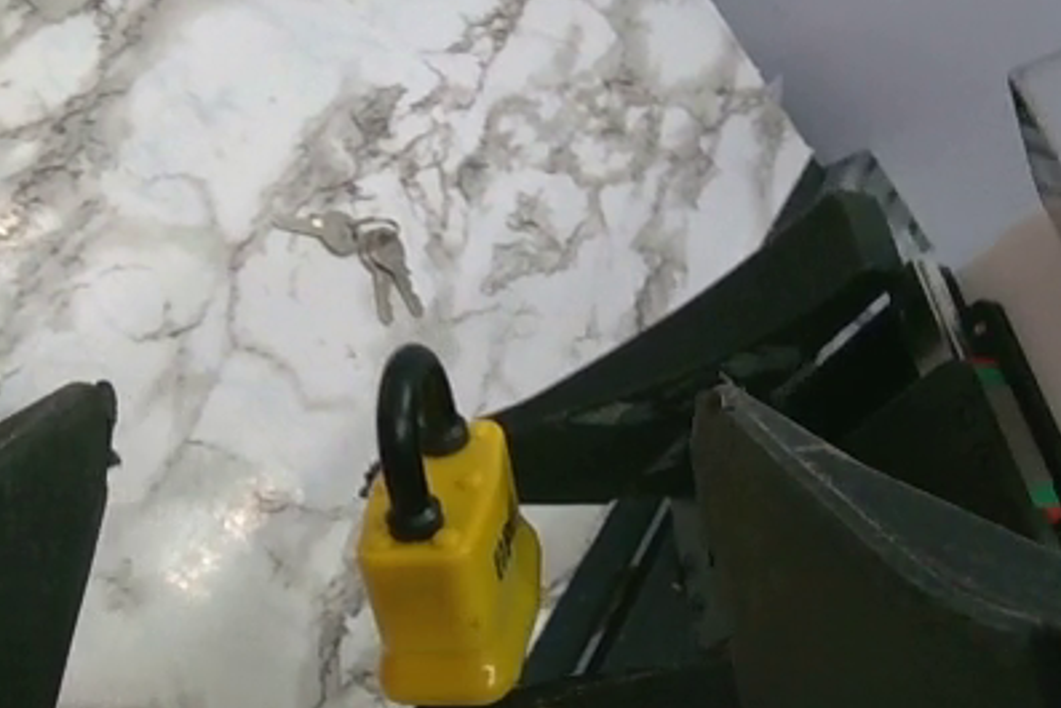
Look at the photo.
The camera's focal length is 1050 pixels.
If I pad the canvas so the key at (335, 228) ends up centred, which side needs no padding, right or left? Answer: right
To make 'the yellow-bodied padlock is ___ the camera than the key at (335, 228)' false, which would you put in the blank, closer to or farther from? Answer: farther from
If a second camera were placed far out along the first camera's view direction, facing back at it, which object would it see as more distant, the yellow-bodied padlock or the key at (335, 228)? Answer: the yellow-bodied padlock
